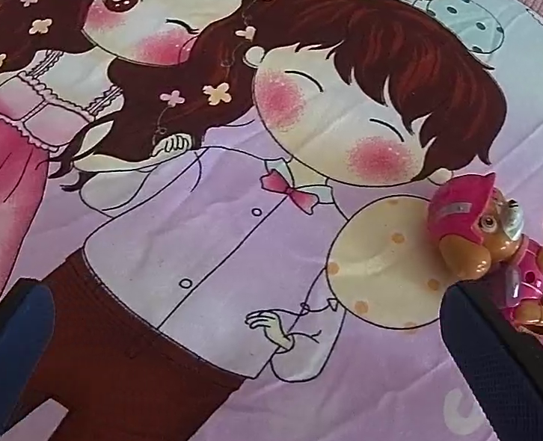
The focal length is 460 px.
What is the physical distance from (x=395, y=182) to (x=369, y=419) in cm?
10.4

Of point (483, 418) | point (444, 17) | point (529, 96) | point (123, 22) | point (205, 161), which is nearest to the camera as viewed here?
point (483, 418)

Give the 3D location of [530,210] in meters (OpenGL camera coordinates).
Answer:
(0.129, 0.001, -0.203)

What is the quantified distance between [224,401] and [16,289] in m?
0.084

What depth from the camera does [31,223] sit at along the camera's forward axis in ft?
0.546

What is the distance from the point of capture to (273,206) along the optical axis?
0.626ft

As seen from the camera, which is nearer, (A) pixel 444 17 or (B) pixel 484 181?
(B) pixel 484 181

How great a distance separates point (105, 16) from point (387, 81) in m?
0.155

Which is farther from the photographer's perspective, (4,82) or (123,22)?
(123,22)

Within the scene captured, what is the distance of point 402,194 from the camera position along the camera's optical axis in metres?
0.201

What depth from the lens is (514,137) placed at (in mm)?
223

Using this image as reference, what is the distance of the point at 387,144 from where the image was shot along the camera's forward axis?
0.209 m

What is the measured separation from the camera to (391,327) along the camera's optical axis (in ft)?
0.571

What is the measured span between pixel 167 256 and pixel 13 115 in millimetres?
104

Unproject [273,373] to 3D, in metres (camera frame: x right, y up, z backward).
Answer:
(0.001, -0.055, -0.159)

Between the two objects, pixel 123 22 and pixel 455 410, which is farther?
pixel 123 22

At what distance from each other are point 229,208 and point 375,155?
0.235ft

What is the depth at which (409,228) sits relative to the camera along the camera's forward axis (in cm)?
19.5

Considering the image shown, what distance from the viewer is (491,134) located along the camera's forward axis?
22.0 centimetres

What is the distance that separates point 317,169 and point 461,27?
156mm

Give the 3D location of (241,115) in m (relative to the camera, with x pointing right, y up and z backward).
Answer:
(-0.014, 0.048, -0.208)

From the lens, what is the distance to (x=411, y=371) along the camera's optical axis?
0.546 ft

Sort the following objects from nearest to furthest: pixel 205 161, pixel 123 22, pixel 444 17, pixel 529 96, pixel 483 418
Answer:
pixel 483 418 → pixel 205 161 → pixel 123 22 → pixel 529 96 → pixel 444 17
